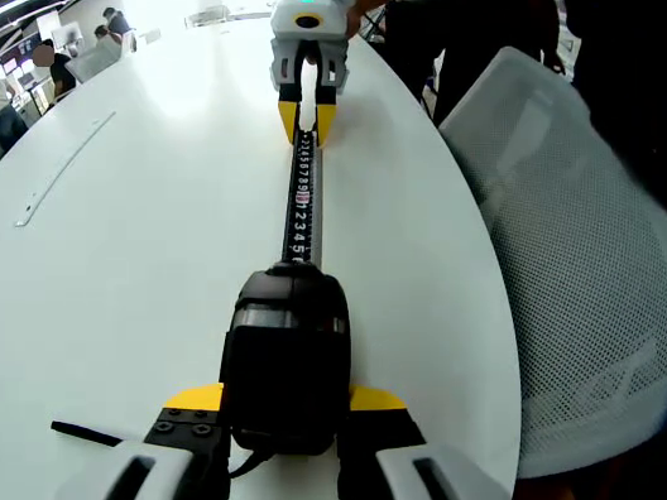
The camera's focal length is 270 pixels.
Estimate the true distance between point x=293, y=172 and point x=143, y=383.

Around 8.7in.

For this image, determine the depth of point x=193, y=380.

Approximately 5.3in.

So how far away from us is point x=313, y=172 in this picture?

9.9in or so.

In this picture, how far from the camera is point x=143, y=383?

Point x=143, y=383 sits about 5.0in away.

